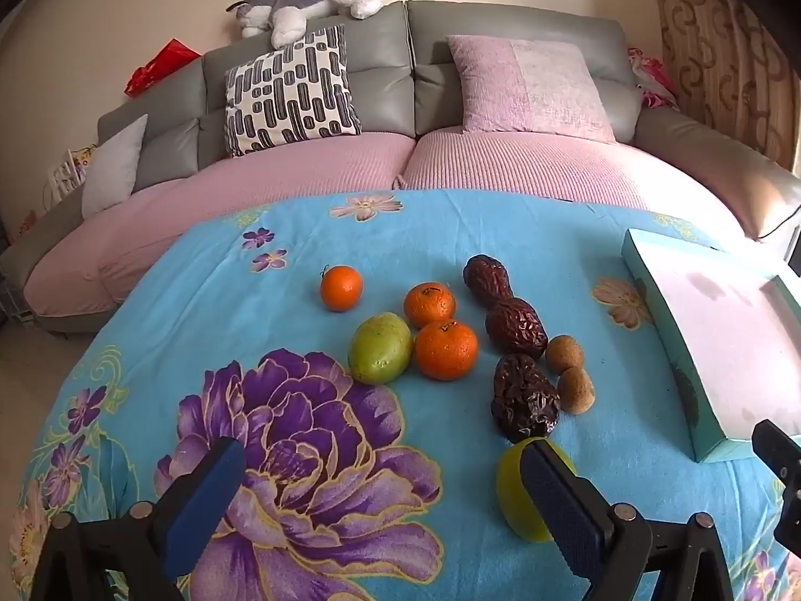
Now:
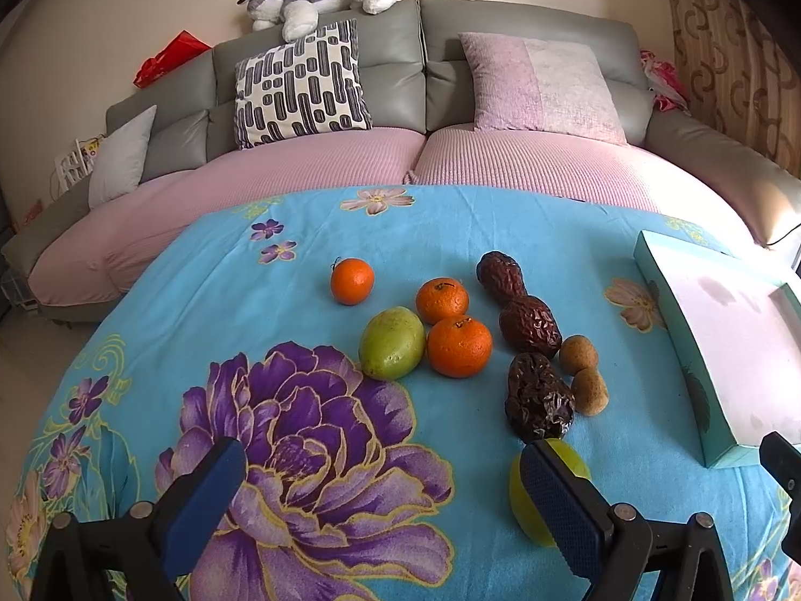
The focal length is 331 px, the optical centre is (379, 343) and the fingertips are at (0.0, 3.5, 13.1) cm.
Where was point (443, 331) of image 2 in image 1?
[429, 334]
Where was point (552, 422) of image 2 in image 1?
[537, 422]
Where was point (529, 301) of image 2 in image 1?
[514, 303]
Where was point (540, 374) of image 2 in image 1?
[524, 375]
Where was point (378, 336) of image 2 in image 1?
[366, 342]
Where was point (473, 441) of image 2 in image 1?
[461, 441]
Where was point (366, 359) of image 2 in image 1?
[355, 364]
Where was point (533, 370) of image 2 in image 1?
[518, 371]
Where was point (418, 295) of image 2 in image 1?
[405, 300]
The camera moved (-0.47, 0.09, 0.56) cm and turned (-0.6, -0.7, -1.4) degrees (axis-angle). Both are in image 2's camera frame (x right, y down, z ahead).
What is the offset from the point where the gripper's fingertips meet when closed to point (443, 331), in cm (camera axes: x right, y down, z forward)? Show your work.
In image 1: (429, 334)
Lens distortion: small
Without the rotation = (429, 334) rotated by (0.6, 0.7, 1.4) degrees = (433, 332)
Shift in x = 433 - 443 = -10 px
Pixels from centre = 433 - 379 = 54 px
Depth = (focal length * move right - pixels from centre * move ahead) / shift = (331 * (-0.47) - 54 * 0.56) / (-10) = (-155.57 - 30.24) / (-10) = -185.81 / (-10) = 18.6 cm
Right of the camera = (x - centre x) * depth / focal length = (443 - 379) * 18.6 / 331 = 3.6 cm
Down from the camera = (y - centre y) * depth / focal length = (331 - 343) * 18.6 / 331 = -0.7 cm
Offset = (right, down, depth) - fingertips = (3.6, -0.7, 18.6) - (0.0, 3.5, 13.1) = (3.6, -4.2, 5.5) cm
Between the fingers? no
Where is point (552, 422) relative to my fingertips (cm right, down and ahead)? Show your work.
In image 1: (537, 422)
Lens distortion: too large to triangulate
Depth: about 14.1 cm
Right of the camera: about 8.3 cm
Down from the camera: about 3.8 cm
Offset = (right, down, depth) - fingertips = (8.3, 3.8, 14.1) - (0.0, 3.5, 13.1) = (8.3, 0.3, 1.0) cm
Between the fingers? no
